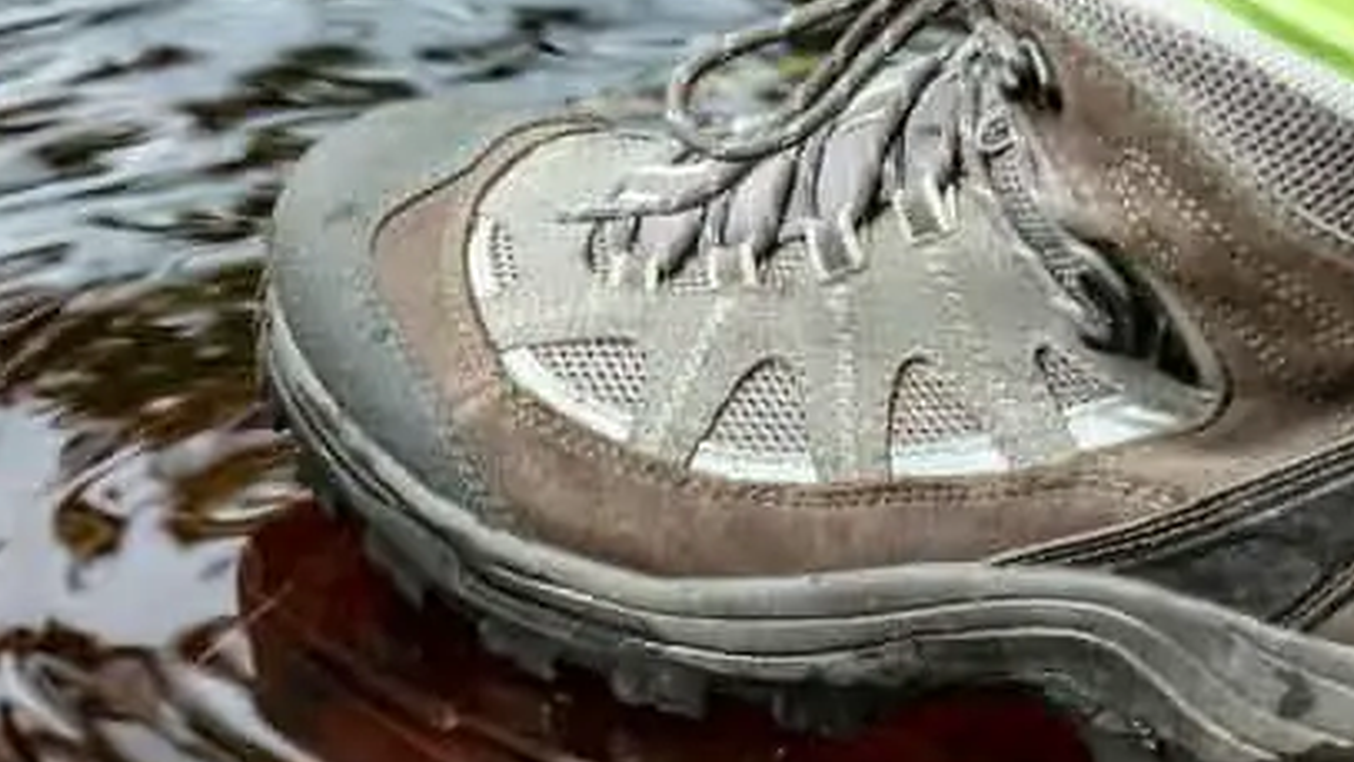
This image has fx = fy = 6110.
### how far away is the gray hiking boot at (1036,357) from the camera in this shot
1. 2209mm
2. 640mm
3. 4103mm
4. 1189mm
4. 1189mm

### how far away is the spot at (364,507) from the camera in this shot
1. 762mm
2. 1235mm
2. 1235mm

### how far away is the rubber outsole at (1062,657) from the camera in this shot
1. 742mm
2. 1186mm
2. 1186mm

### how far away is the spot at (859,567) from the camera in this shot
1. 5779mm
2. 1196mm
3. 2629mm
2. 1196mm

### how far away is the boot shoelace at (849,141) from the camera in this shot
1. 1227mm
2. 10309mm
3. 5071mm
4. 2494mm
1. 1227mm

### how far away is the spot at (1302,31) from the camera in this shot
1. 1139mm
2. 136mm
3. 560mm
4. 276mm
1. 1139mm

